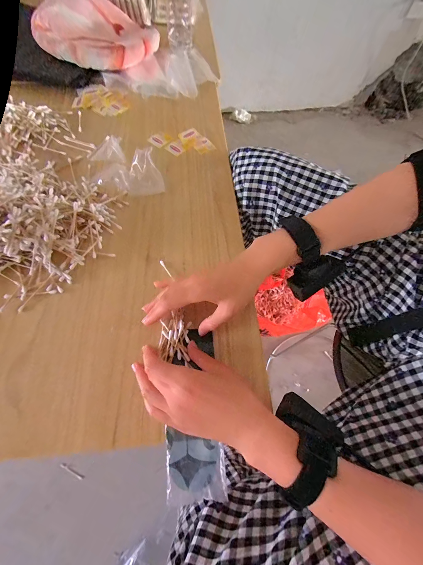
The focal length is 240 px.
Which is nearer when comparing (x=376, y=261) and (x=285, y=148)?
(x=376, y=261)

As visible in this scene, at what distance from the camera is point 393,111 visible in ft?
5.678

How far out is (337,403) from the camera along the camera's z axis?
36.3cm

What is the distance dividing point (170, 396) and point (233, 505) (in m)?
0.159

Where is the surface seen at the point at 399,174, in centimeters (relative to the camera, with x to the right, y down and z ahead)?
(20.4, -11.7, 26.9)

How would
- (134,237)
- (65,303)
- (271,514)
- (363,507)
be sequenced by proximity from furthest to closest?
(134,237)
(65,303)
(271,514)
(363,507)

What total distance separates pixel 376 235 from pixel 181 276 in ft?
0.849

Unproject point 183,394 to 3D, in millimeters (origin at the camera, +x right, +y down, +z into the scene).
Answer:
(-28, 111, 238)

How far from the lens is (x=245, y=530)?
236mm

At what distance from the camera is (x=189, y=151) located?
506 millimetres

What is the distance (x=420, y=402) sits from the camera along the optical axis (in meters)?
0.294

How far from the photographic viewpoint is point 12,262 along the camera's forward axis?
36.8 cm

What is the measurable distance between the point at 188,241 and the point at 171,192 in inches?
4.33

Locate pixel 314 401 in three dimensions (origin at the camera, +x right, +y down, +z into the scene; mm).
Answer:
(333, 389, 777)

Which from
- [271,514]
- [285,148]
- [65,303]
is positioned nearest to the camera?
[271,514]

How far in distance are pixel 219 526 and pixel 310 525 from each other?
3.75 inches

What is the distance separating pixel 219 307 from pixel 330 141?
187.4 cm

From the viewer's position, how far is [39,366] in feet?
1.033

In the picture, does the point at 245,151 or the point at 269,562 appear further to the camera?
the point at 245,151

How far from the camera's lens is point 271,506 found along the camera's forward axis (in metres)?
0.253

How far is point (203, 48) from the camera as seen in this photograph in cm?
88.6

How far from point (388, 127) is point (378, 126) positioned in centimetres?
7.3

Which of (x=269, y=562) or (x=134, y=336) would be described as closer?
(x=269, y=562)
